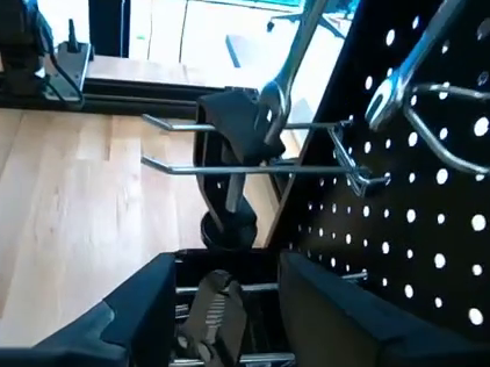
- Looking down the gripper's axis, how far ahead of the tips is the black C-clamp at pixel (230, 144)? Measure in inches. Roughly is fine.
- ~4 inches
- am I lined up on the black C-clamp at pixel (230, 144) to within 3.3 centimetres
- yes
